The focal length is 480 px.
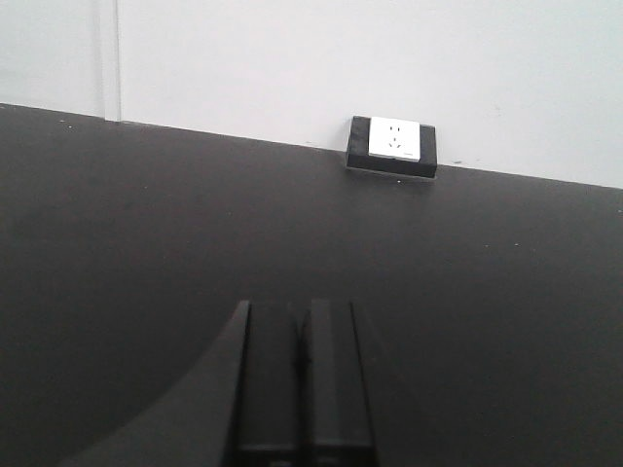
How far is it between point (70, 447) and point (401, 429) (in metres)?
0.275

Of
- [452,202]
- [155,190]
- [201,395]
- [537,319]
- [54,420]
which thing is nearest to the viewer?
[201,395]

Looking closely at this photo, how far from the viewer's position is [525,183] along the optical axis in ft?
2.739

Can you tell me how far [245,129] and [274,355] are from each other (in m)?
0.808

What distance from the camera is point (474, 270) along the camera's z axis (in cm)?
53.2

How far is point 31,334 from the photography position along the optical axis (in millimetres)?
360

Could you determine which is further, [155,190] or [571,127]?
[571,127]

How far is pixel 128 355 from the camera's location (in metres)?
0.353

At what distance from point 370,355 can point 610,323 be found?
482mm

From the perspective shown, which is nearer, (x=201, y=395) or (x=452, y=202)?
(x=201, y=395)

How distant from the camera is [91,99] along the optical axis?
2.851 ft

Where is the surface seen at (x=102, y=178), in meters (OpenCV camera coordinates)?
(-0.260, -0.046, 0.635)

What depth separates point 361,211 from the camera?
0.641m

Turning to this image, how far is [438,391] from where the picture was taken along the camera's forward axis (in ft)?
1.181

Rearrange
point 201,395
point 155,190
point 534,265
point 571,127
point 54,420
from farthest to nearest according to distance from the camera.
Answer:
1. point 571,127
2. point 155,190
3. point 534,265
4. point 54,420
5. point 201,395

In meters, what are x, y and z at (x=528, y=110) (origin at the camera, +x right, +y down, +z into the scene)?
(0.391, -0.178, 0.830)

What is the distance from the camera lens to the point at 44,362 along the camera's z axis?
33.7 centimetres

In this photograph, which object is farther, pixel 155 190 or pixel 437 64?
pixel 437 64

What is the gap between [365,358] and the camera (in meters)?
0.094

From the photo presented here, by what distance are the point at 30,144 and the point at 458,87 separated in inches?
27.12

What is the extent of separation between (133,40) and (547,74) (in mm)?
697

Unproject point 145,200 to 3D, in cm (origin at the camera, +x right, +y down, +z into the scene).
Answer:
(-19.0, -1.6, 59.1)

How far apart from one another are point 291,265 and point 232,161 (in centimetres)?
31.3
